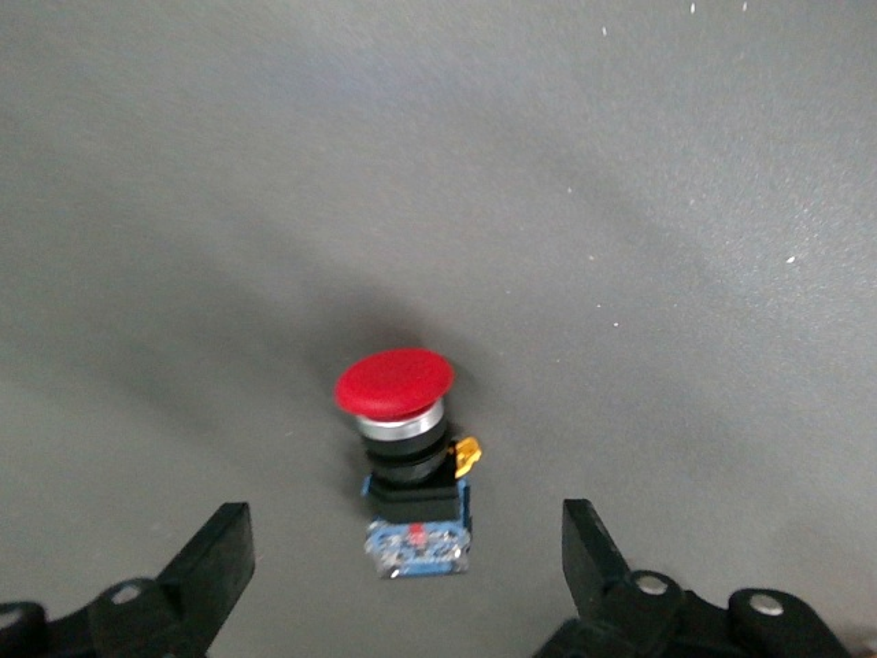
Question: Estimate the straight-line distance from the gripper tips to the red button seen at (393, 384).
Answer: 47 mm

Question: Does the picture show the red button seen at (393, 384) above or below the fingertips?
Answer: above

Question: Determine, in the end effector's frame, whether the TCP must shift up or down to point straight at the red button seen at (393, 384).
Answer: up

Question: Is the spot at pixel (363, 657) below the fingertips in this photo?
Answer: yes

